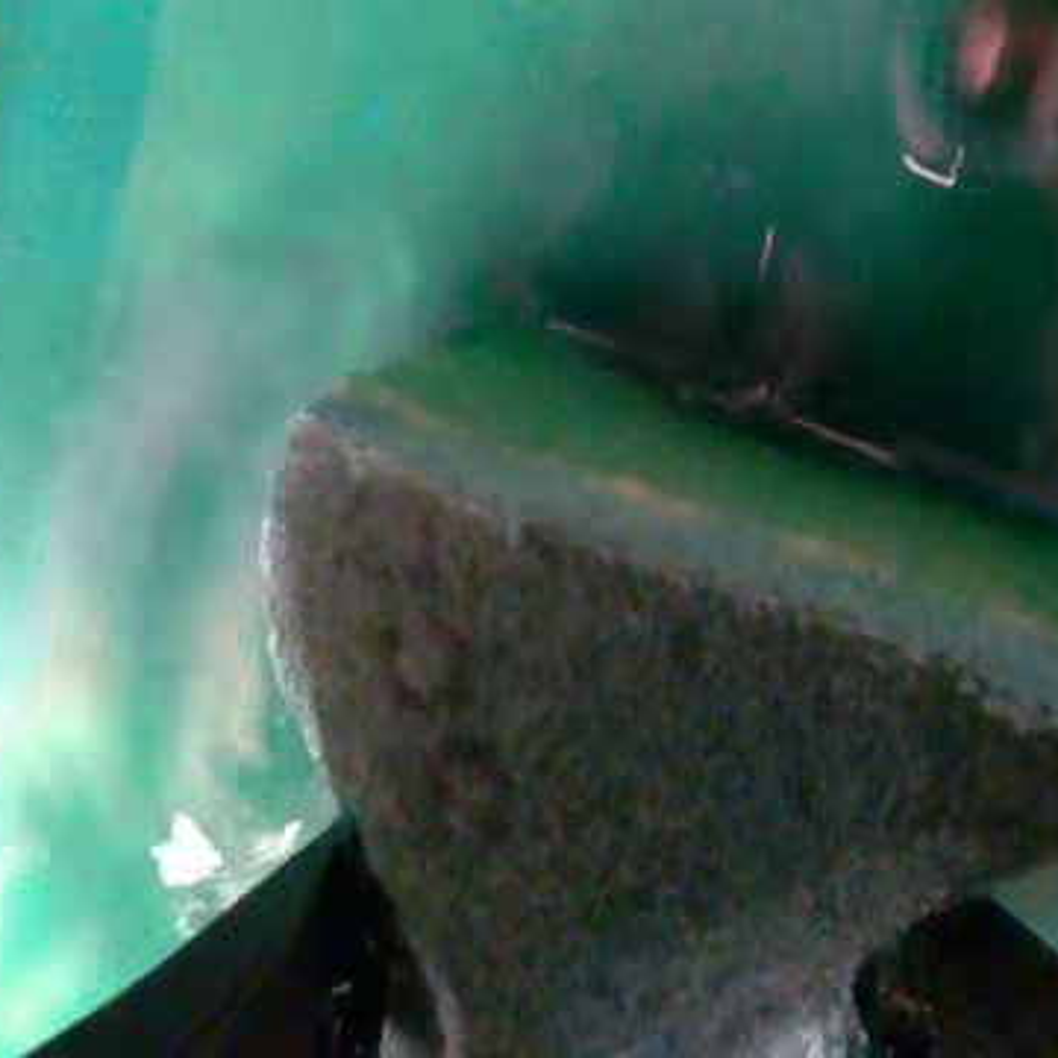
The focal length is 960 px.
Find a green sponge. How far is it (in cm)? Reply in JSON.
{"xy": [736, 700], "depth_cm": 6.5}
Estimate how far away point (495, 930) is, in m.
0.073
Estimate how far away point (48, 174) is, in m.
0.085
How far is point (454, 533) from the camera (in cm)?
6.5
